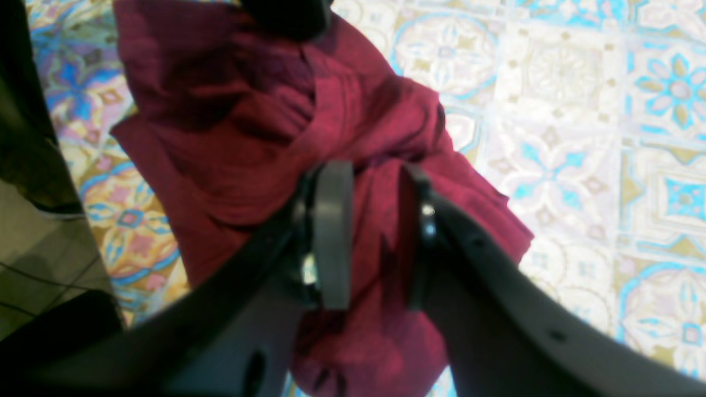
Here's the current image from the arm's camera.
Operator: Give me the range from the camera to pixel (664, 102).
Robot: 243mm.
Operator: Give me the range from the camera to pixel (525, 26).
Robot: 273mm.
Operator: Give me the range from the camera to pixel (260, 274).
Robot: 72mm.
